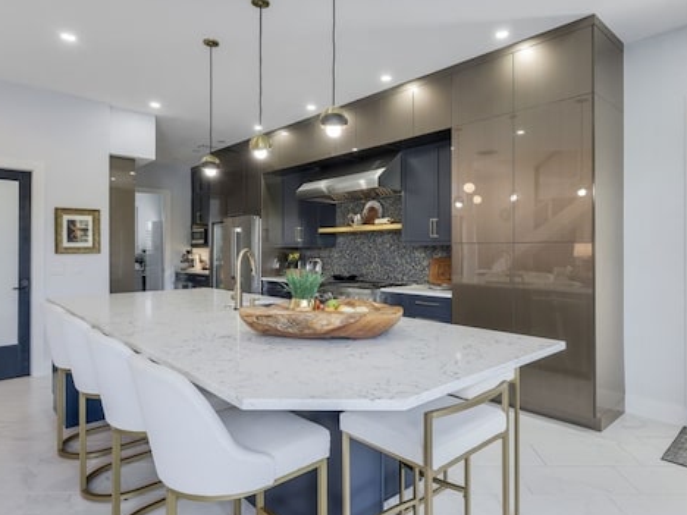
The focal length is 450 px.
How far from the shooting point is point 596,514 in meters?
2.02

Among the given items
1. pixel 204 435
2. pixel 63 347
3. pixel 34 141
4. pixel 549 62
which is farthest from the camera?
pixel 34 141

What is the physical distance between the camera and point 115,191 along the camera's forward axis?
205 inches

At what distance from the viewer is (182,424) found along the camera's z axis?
4.33ft

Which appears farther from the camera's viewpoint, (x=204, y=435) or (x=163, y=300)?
(x=163, y=300)

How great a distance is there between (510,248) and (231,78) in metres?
2.86

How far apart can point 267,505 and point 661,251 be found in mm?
3024

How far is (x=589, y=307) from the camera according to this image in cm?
290

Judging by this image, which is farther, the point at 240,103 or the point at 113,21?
the point at 240,103

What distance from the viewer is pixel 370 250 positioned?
17.4 feet

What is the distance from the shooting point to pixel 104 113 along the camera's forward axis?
5.00m

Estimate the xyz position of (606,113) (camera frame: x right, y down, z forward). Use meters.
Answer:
(1.84, -1.00, 3.01)

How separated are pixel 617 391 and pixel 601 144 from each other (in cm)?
177

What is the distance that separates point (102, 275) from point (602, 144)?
4.86 metres

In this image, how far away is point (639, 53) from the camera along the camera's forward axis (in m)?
3.17

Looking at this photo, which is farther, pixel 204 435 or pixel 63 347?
pixel 63 347

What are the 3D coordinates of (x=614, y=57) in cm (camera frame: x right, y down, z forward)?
(196, -145, 311)

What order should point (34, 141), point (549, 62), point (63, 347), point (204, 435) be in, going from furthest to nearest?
point (34, 141)
point (549, 62)
point (63, 347)
point (204, 435)

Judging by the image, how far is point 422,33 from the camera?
3.18 m

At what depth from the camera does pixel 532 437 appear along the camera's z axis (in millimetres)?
2867

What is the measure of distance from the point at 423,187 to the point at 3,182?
3939mm

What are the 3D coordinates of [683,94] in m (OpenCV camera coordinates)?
(2.37, -1.14, 2.96)

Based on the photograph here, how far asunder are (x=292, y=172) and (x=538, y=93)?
351cm
